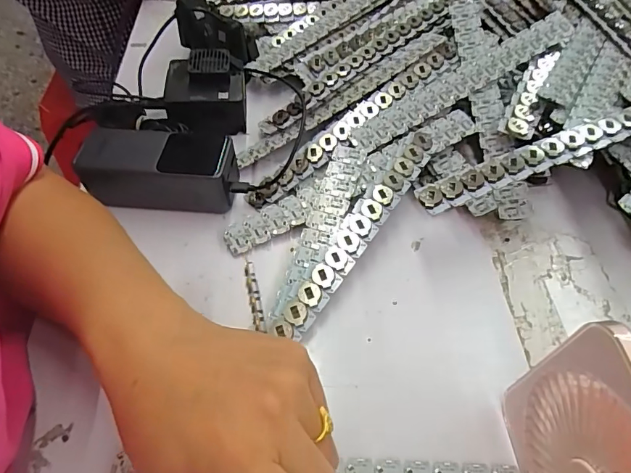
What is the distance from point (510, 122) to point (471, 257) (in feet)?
0.41

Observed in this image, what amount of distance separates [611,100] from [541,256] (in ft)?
0.51

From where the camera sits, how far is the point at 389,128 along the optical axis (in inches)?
16.23

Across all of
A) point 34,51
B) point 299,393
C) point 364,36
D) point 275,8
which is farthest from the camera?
point 34,51

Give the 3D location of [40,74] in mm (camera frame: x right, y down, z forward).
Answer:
(-1256, -742, 1993)

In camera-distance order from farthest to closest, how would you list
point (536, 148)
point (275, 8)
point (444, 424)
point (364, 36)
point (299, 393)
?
point (275, 8), point (364, 36), point (536, 148), point (444, 424), point (299, 393)

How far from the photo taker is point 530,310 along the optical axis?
341 millimetres

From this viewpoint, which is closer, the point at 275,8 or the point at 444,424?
the point at 444,424

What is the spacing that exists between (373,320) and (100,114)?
0.34 metres

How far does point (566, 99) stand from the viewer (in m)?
0.38

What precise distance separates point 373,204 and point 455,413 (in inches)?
6.67

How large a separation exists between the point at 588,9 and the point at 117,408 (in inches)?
22.14

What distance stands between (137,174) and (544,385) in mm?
335

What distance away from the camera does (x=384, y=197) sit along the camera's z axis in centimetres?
37.1

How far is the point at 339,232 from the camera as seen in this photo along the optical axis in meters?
0.36

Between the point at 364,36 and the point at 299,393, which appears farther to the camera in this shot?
the point at 364,36

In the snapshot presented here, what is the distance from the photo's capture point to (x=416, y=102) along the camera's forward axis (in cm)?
41.7

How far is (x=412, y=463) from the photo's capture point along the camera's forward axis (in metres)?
0.28

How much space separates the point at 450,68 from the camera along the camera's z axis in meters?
0.43

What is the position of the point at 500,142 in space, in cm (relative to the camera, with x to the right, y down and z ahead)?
(16.9, -8.6, 39.9)

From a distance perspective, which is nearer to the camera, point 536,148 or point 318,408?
point 318,408

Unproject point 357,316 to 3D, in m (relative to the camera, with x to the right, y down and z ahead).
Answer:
(0.032, 0.061, 0.332)

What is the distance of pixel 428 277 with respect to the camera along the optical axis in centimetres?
36.4
